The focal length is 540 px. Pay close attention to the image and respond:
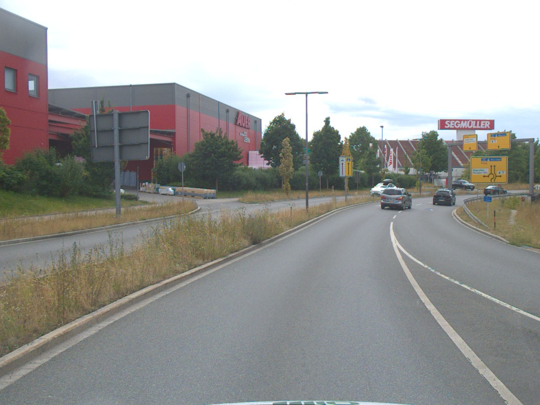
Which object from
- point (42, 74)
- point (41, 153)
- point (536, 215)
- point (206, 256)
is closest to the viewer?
point (206, 256)

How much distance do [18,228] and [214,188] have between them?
37.1 meters

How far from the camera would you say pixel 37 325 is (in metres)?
6.35

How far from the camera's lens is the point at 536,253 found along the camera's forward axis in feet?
57.2

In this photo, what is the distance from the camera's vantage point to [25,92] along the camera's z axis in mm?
38363

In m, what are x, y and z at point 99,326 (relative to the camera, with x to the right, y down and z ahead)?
(-2.00, 1.39, 6.50)

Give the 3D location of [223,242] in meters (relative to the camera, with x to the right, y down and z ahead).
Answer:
(-1.19, 0.99, 14.04)

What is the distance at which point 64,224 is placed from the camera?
19239mm

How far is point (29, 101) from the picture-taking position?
127 ft

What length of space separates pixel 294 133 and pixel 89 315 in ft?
201

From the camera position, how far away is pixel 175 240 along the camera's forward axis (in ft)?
38.0

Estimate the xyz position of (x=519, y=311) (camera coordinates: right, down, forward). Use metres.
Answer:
(3.69, 1.53, 7.94)

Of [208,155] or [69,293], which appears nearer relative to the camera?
[69,293]

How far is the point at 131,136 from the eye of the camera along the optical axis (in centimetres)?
2732

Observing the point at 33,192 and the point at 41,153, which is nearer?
the point at 33,192

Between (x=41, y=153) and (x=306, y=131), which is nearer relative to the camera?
(x=306, y=131)

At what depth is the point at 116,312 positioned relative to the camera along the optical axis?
7099 mm

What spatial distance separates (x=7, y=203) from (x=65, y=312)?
25058 mm

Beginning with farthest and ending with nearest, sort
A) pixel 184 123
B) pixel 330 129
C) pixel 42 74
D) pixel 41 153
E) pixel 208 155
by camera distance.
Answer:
pixel 330 129 → pixel 184 123 → pixel 208 155 → pixel 42 74 → pixel 41 153

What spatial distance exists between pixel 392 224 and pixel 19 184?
21.1 metres

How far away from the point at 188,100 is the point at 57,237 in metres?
48.8

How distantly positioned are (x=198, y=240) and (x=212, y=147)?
139 feet

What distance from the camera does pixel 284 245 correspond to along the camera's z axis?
1672cm
